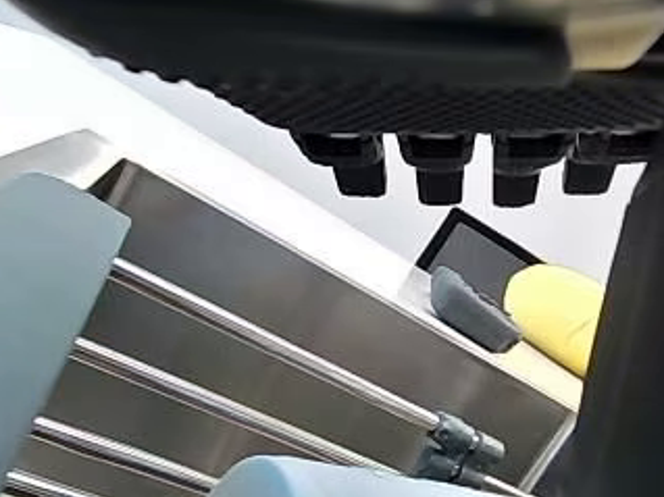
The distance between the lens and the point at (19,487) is 7.3 in.
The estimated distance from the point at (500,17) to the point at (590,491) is 1.9 in.
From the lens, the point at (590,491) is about 2.4 in away.
